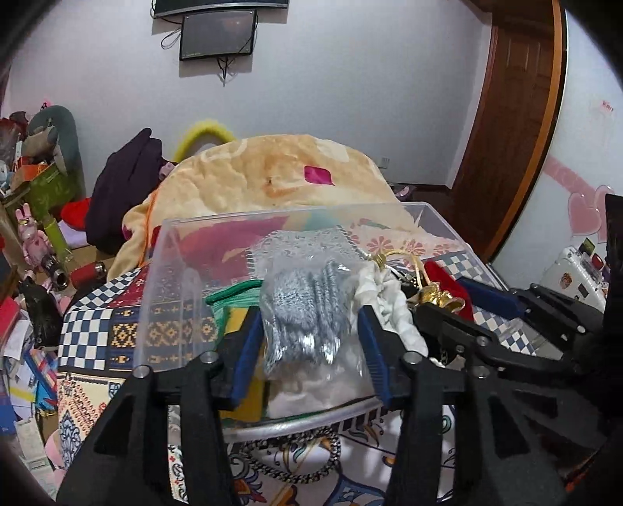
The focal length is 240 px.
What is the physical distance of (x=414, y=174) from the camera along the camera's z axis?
1.91m

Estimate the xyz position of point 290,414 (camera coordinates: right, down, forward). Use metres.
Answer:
(-0.011, 0.087, 0.106)

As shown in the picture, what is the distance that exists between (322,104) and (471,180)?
1519 mm

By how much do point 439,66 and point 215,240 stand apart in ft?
6.77

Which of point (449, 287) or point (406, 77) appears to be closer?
point (449, 287)

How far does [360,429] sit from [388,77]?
179.4cm

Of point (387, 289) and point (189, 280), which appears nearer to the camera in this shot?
point (387, 289)

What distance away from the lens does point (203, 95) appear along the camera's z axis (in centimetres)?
104.0

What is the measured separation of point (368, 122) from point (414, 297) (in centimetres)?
165.5

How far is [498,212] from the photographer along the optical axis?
1537mm

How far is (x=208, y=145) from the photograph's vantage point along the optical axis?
124.5 centimetres

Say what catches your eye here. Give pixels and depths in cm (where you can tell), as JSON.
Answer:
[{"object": "heaped peach-coloured blanket", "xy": [280, 178], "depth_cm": 62.7}, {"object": "brown wooden door", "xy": [509, 116]}, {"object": "cream-white drawstring pouch", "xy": [389, 300], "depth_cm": 12.5}, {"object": "green-edged yellow cloth", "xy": [233, 311], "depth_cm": 13.4}, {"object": "black-and-white braided cord", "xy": [288, 463]}, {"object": "clear rectangular plastic bin", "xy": [164, 280]}]

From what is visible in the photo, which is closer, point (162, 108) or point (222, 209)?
point (222, 209)

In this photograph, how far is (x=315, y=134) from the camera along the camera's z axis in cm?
143.6

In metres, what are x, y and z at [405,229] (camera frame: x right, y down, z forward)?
(0.103, -0.025, 0.251)

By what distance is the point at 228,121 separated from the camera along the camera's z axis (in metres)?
1.20

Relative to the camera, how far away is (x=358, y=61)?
1.14 meters

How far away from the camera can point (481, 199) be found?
171.2 centimetres
